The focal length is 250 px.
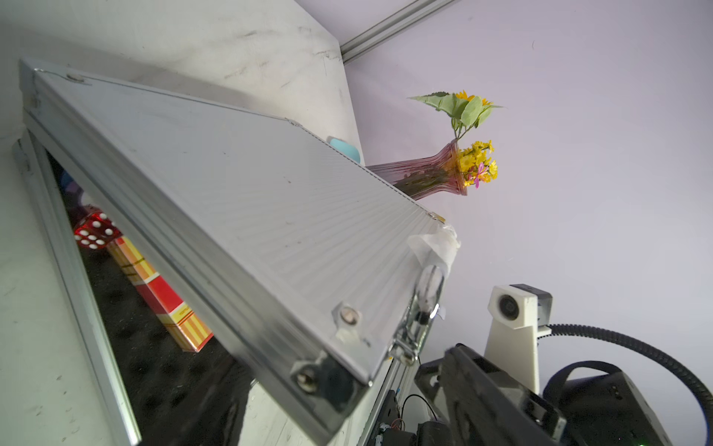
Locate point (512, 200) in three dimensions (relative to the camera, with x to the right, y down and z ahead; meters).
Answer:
(0.358, -0.040, 0.557)

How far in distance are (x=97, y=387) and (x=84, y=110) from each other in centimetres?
16.2

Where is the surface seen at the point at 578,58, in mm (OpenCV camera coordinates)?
(432, -289, 475)

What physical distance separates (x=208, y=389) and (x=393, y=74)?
2.260 ft

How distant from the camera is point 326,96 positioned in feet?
1.644

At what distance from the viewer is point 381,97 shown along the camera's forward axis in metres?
0.644

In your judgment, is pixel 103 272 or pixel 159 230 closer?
pixel 159 230

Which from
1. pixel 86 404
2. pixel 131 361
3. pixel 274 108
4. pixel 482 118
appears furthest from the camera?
pixel 482 118

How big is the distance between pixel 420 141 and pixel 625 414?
20.94 inches

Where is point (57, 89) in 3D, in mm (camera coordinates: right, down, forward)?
(-128, -53, 109)

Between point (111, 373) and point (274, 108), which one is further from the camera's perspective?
point (274, 108)

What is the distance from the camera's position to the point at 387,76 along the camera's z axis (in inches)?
24.81

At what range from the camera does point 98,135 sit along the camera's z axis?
10.0 centimetres

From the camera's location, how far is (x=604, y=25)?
45.4 centimetres

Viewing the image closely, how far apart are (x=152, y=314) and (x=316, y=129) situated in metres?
0.346

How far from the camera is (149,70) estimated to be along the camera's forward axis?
0.717 ft

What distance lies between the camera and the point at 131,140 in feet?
0.347

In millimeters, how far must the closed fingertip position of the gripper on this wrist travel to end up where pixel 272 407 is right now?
240

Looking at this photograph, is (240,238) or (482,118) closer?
(240,238)

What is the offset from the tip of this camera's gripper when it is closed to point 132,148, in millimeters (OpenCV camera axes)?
(-90, -78, 7)

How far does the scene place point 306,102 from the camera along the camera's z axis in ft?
1.418

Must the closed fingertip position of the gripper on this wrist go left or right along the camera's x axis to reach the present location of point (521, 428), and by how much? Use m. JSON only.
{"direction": "right", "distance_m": 0.040}

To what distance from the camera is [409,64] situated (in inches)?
23.80

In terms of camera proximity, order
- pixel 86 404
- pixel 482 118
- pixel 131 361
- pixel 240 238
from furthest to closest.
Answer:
pixel 482 118 > pixel 131 361 > pixel 86 404 > pixel 240 238

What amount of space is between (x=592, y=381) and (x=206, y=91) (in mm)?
484

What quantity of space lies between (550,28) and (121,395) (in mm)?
779

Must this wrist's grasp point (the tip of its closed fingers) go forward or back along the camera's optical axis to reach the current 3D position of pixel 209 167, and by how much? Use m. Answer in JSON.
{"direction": "forward", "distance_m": 0.024}
